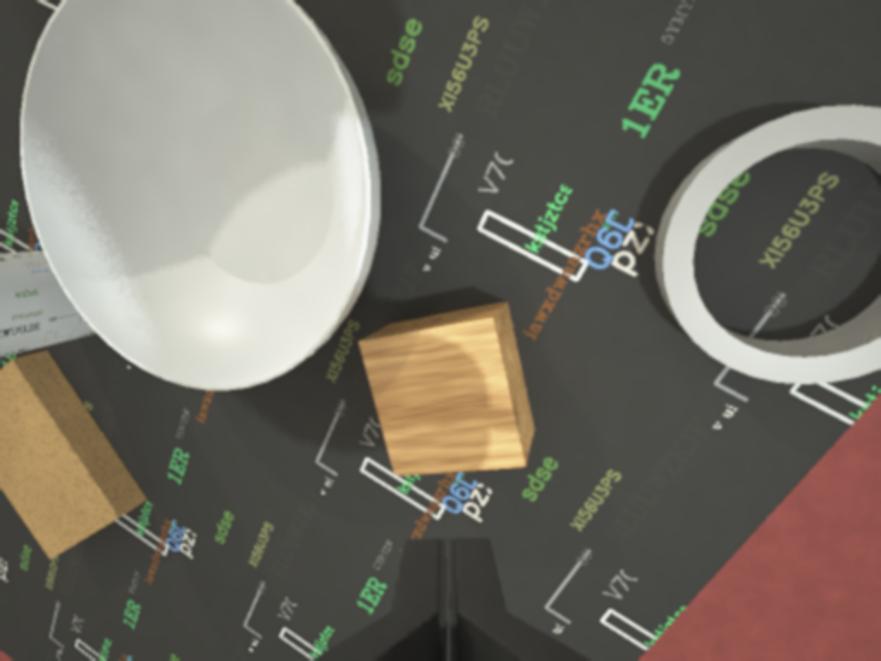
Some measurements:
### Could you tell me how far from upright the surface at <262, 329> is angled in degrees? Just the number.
52

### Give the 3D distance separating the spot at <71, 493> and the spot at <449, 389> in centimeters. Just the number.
28.4

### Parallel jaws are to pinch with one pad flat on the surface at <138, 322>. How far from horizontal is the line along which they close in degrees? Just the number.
25

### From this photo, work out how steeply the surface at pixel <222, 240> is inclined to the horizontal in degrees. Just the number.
0

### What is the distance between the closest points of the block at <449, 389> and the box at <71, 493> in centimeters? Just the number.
21.2

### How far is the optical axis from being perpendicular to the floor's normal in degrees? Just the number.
69

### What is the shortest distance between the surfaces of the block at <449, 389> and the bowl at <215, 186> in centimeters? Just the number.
1.1

